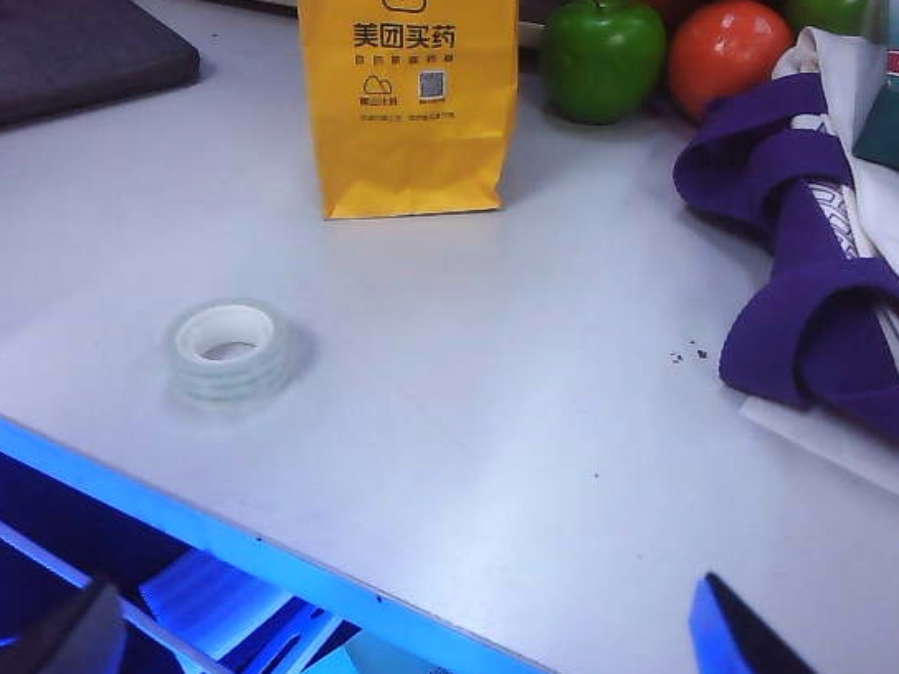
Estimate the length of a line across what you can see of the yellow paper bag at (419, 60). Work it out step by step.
Actual size ~ 9.7 cm
Edges: (304, 60), (516, 60)
Apparent size = 516 - 304 = 212 px
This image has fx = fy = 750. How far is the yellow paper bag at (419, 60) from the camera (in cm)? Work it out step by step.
Depth = focal length * actual size / apparent size = 750 * 9.7 / 212 = 34.3 cm
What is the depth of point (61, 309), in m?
0.33
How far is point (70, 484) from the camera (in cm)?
26.5
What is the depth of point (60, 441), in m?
0.27
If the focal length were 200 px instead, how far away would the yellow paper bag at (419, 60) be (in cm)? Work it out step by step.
Depth = focal length * actual size / apparent size = 200 * 9.7 / 212 = 9.2 cm
